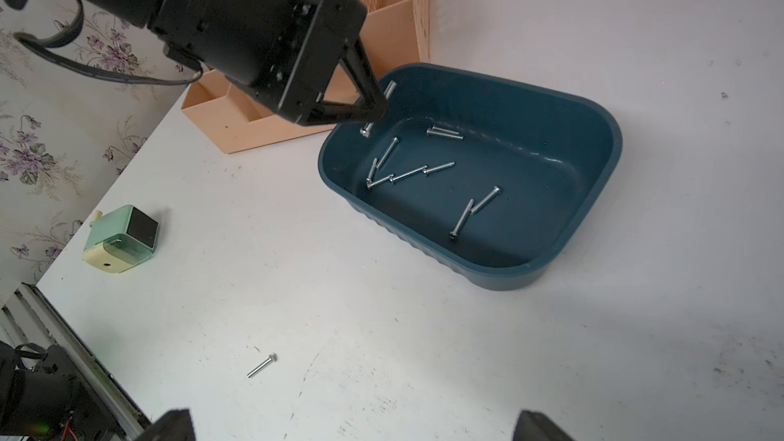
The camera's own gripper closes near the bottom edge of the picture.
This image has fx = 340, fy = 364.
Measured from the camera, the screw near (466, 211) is 33.3 cm away.
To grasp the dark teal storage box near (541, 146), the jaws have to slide right.
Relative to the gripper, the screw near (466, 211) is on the right.
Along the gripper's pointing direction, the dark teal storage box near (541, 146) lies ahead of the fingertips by 26.7 cm.
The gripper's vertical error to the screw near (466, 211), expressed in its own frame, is 4.1 cm down.
